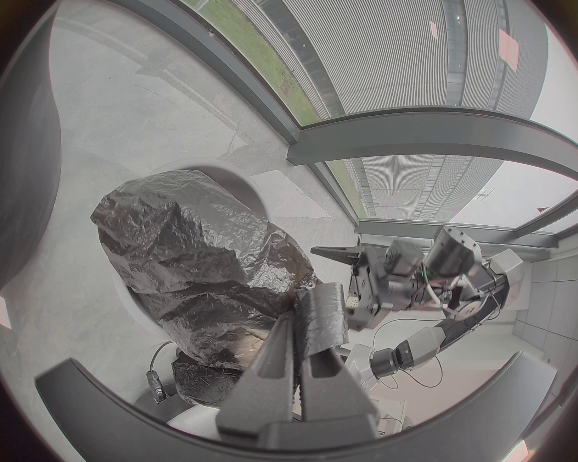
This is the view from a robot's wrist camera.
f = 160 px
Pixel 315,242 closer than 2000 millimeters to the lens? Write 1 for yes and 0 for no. 1
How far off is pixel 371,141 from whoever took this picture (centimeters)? About 48.5 centimeters.
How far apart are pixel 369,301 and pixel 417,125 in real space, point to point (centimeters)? That's roughly 60.1 centimeters.
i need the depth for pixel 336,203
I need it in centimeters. 125.9 centimeters, roughly.
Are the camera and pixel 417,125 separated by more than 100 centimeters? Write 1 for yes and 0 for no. 0
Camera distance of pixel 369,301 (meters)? About 0.168 meters.
